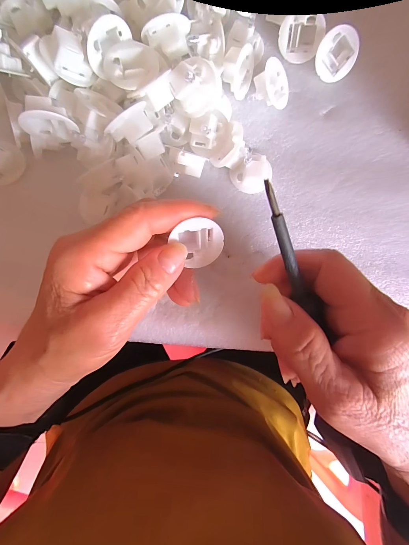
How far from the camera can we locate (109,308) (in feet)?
0.435

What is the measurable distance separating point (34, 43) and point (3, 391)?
0.661ft

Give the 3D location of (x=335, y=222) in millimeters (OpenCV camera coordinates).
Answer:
(105, -40, 217)

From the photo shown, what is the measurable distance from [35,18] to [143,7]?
71 mm

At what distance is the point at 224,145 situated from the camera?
200mm

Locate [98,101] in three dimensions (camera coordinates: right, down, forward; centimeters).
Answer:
(-7.0, -11.3, 17.9)

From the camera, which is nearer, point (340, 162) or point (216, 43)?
point (216, 43)

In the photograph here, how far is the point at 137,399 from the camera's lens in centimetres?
27.7

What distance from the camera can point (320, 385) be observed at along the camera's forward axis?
0.127 m

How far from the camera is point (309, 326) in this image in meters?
0.132

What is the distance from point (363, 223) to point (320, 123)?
8.8cm

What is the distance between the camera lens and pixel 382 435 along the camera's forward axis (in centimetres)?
12.5

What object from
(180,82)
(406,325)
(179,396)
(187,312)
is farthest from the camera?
(179,396)

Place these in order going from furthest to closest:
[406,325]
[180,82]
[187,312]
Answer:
[187,312], [180,82], [406,325]

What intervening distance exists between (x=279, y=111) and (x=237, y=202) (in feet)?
0.262

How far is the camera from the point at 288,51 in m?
0.214

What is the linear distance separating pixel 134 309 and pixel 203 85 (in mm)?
146

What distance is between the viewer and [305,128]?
21.7 cm

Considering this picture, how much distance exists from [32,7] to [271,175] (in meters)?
0.191

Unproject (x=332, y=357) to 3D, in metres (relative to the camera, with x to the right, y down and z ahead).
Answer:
(0.061, 0.040, 0.129)

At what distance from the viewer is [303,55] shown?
21.0cm

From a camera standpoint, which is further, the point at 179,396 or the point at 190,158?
the point at 179,396

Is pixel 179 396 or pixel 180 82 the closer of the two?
pixel 180 82
